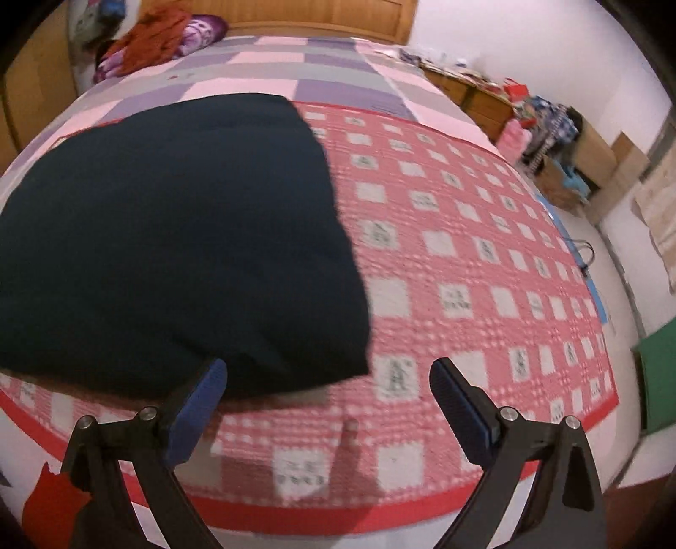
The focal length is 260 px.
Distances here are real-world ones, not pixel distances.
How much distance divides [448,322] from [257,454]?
0.223m

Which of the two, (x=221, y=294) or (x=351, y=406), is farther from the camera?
(x=351, y=406)

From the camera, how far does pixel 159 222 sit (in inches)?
5.69

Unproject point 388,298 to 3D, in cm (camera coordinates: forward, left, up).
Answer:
(25.8, -5.9, -1.2)

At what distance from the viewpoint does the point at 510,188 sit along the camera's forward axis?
0.475 m

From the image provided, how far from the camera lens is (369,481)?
0.169 m

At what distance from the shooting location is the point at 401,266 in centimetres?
28.0

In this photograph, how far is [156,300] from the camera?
0.431 ft

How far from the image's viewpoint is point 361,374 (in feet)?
0.508

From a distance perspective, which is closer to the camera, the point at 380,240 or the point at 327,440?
the point at 327,440

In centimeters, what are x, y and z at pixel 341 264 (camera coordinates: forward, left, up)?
(15.7, -0.7, 1.3)

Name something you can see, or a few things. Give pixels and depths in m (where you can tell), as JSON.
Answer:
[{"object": "garment", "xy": [177, 236], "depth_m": 0.144}, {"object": "wooden headboard", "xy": [320, 16]}, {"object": "pink-and-purple bedspread", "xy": [262, 63]}]

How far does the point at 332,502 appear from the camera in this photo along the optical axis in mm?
155

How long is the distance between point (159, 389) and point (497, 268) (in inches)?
15.84

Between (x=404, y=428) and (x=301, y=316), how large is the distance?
14.4 centimetres

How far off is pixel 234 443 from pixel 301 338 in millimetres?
115

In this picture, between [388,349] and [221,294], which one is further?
[388,349]

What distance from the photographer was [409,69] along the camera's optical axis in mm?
1078
